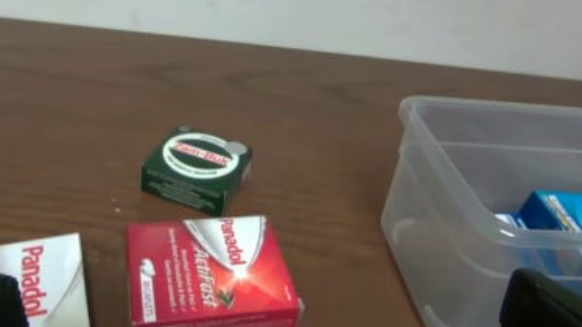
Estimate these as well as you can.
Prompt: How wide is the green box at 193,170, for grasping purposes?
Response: 6.8cm

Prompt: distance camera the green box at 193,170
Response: 35.8cm

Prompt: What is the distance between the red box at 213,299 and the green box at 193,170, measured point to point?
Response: 11.5cm

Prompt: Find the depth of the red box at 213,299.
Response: 26.1cm

